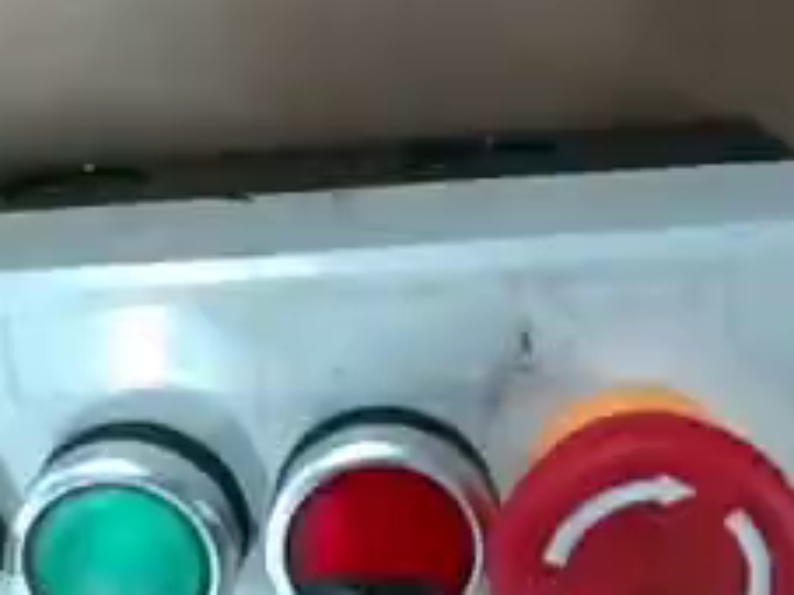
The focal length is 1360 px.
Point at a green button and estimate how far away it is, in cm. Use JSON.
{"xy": [113, 558], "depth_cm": 17.0}
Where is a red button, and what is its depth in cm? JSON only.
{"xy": [648, 544], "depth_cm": 15.8}
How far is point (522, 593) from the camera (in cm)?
16.0
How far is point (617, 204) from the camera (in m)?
0.183
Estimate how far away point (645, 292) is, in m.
0.173
